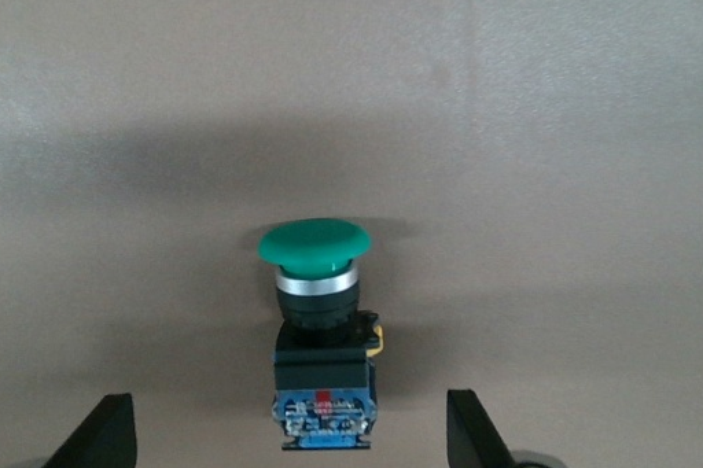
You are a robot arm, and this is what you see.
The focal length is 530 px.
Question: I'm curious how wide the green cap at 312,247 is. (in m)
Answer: Something like 0.037 metres.

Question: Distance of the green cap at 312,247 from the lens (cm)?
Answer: 17.1 centimetres or so.

